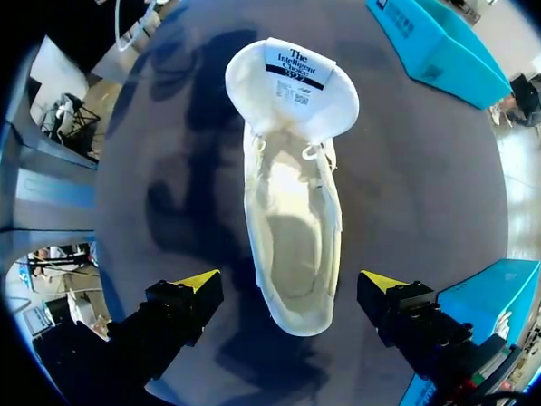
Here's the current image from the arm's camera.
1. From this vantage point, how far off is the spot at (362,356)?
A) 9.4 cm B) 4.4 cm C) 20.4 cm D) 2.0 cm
C
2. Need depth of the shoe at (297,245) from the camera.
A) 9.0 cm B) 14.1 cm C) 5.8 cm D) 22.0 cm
D
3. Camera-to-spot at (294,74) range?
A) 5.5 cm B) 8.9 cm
B
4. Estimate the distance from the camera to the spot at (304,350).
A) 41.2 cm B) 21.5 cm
B
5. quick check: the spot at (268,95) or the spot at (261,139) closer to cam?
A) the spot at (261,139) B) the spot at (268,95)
B
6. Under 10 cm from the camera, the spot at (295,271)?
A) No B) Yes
A
